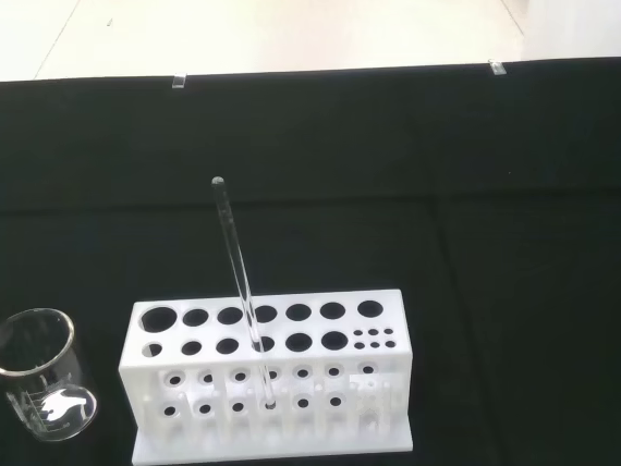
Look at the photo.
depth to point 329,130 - 94.3 cm.
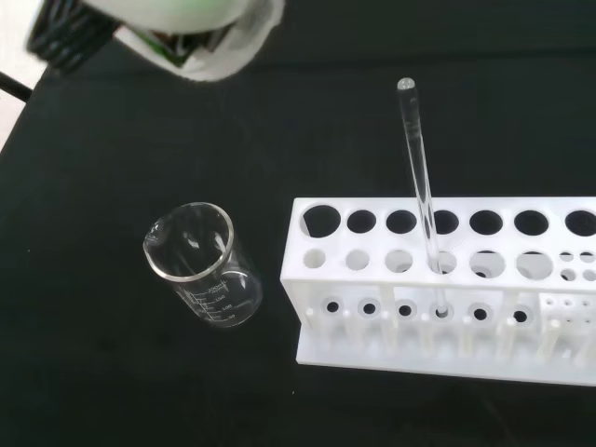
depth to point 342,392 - 43.4 cm.
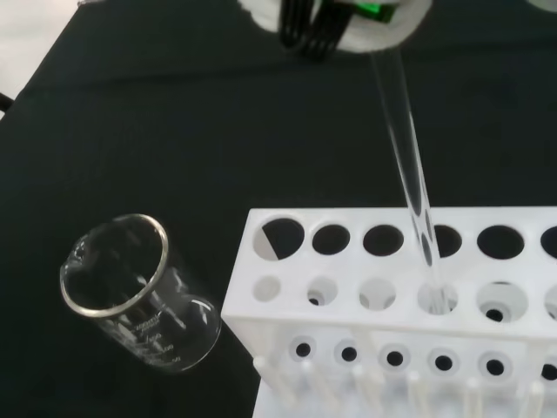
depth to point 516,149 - 40.7 cm.
